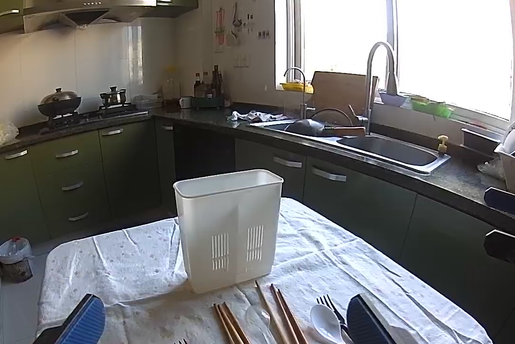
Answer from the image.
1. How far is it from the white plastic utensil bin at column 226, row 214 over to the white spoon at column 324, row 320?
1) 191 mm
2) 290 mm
1
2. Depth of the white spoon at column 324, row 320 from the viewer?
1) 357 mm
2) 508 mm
1
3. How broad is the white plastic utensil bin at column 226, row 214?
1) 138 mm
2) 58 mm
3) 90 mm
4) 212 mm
1
